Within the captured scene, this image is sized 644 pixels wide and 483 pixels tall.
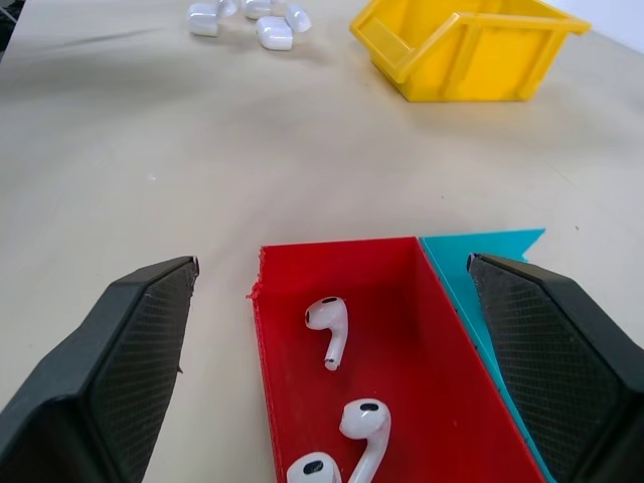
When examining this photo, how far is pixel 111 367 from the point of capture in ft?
0.198

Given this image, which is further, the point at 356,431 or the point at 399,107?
the point at 399,107

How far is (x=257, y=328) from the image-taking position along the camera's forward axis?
18.6cm

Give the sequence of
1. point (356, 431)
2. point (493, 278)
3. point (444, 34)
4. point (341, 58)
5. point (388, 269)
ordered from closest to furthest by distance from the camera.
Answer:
1. point (493, 278)
2. point (356, 431)
3. point (388, 269)
4. point (444, 34)
5. point (341, 58)

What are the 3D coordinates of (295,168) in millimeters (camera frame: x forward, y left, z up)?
(282, 15, 51)

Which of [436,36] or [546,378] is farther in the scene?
[436,36]

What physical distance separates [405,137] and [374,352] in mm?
212

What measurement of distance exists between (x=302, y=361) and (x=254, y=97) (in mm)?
250

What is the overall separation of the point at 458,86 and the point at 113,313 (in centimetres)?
38.8

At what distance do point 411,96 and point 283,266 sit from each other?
10.29 inches

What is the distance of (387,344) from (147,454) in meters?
0.138

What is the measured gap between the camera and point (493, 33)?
0.341 meters

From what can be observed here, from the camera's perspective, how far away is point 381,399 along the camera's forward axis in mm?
172

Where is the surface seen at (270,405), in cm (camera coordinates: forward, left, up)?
(15.9, 1.8, -6.6)

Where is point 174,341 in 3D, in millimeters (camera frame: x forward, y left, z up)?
(85, 30, -22)

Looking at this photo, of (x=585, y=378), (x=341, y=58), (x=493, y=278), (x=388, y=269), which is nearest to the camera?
(x=585, y=378)

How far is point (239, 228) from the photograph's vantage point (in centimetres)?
23.3

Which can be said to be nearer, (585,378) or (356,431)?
(585,378)

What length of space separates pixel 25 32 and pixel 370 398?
1.447ft

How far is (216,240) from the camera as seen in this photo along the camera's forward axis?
0.736ft

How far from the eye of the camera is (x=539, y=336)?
0.240 ft

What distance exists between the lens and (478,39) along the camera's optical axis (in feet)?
1.119

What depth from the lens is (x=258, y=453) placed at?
6.08 inches
